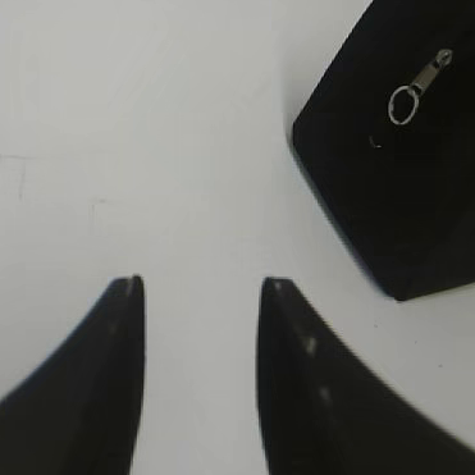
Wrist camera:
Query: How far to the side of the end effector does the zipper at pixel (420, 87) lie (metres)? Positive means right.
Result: 0.131
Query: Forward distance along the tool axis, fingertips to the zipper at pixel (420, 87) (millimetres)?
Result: 263
